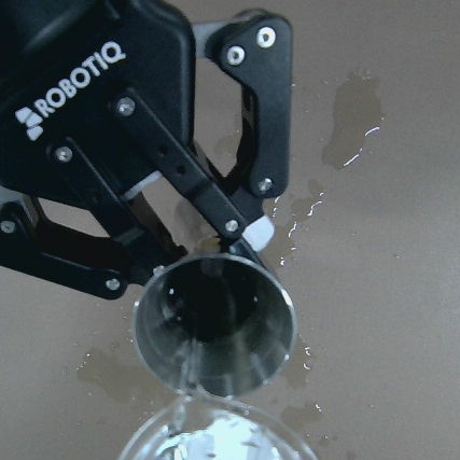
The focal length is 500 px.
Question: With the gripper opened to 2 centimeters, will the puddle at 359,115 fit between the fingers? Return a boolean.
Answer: false

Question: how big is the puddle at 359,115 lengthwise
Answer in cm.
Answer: 5.8

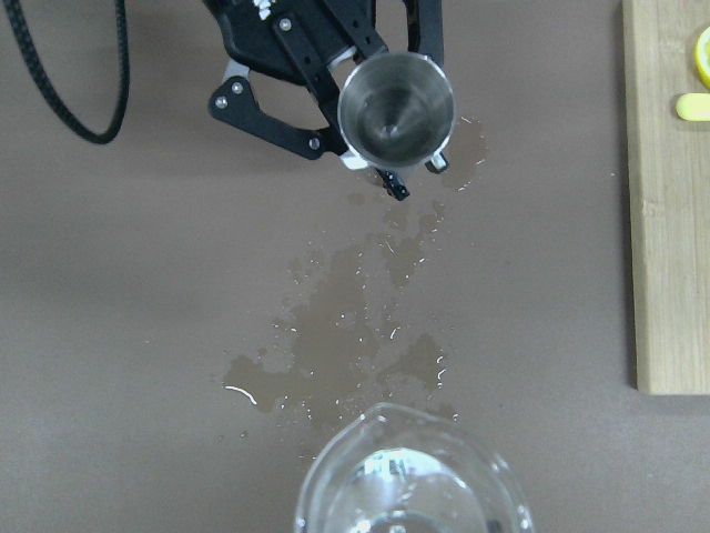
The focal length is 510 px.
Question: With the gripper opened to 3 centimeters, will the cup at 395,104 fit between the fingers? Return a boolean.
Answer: false

